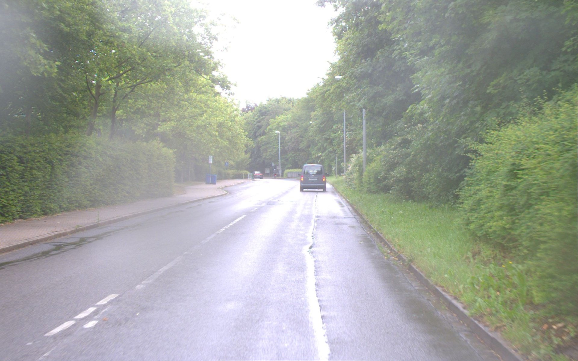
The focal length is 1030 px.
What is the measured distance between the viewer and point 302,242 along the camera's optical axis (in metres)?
20.5

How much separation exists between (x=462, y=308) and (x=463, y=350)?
207 cm

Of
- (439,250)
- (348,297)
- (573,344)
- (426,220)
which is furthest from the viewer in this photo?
(426,220)

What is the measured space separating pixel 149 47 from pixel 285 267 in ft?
78.1

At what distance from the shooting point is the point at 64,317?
10.2 m

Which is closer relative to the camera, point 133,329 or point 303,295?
point 133,329

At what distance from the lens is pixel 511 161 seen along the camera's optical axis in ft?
42.3

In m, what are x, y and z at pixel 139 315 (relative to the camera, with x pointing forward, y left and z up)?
(10.17, 1.45, -1.36)

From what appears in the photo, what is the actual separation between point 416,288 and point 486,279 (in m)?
1.97

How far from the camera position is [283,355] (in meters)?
8.23

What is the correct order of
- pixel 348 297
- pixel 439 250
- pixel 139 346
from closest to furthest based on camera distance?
pixel 139 346 → pixel 348 297 → pixel 439 250

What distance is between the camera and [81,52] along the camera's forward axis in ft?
93.5

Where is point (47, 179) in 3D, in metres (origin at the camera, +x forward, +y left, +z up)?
(29.12, 6.77, -0.06)

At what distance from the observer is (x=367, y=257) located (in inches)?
670

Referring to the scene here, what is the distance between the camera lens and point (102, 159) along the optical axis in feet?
118

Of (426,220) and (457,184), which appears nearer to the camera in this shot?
(426,220)

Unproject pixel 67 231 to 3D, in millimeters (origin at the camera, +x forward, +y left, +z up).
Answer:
(23472, 4992, -1242)

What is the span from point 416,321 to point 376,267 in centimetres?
529

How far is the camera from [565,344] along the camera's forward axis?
7.94 meters

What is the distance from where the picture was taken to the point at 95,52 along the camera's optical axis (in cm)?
2807

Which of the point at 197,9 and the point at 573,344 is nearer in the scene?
the point at 573,344

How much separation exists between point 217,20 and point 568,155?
31.5 metres

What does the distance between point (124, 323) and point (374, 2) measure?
24029 mm
